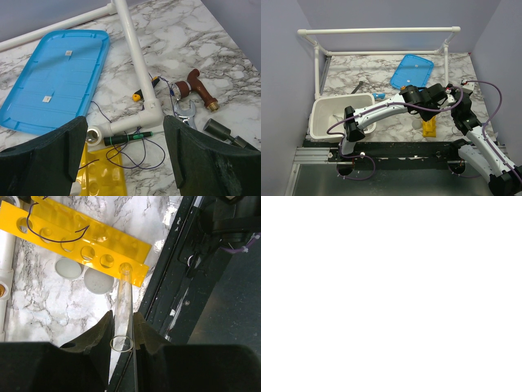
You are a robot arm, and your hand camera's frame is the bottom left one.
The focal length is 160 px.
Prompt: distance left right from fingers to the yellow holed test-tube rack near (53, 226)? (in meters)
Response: left by 0.106

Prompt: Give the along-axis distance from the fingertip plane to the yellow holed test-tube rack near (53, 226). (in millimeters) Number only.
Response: 142

